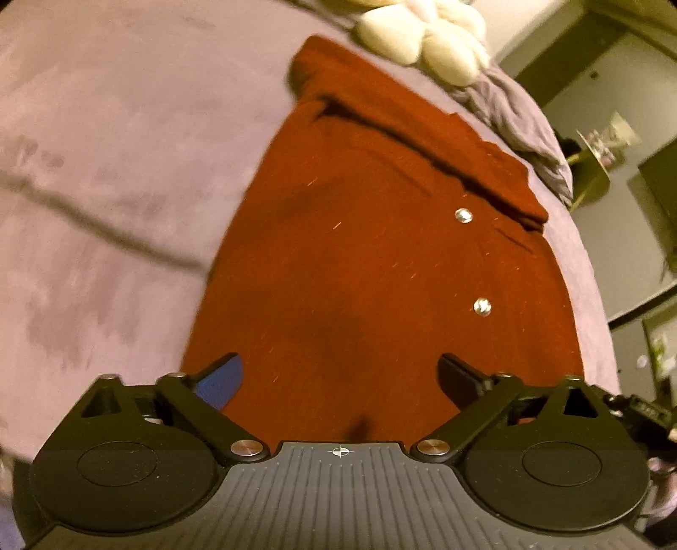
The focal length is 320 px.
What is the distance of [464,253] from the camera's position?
0.947 ft

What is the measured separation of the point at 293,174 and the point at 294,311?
0.098 m

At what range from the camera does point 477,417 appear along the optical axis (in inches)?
2.80

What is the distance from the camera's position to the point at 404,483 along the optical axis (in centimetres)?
5.1

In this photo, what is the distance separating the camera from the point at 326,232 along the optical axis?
8.44 inches

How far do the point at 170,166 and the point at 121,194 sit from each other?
0.143 ft

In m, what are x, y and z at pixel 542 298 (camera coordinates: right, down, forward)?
(0.257, 0.024, 0.341)

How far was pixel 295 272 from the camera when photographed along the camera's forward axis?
7.59 inches

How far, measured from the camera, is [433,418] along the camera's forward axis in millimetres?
194

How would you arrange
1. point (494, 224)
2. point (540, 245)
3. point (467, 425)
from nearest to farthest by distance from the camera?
point (467, 425), point (494, 224), point (540, 245)

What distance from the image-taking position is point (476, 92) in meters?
0.640

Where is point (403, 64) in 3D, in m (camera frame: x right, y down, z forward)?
(0.143, -0.480, 0.577)

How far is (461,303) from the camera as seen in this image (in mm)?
254

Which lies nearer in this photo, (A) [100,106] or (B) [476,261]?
(A) [100,106]

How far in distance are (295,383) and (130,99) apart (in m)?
0.264

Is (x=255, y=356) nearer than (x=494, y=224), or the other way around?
(x=255, y=356)

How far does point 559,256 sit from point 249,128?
558 millimetres

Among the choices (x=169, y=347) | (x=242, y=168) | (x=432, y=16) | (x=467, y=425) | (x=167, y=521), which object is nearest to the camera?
(x=167, y=521)

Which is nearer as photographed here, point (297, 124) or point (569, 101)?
point (297, 124)

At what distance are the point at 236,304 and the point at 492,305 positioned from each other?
0.752 feet

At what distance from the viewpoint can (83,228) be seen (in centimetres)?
14.6

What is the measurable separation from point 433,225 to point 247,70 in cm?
27.1

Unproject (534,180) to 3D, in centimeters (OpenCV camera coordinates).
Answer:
(48.1, -24.5, 64.4)
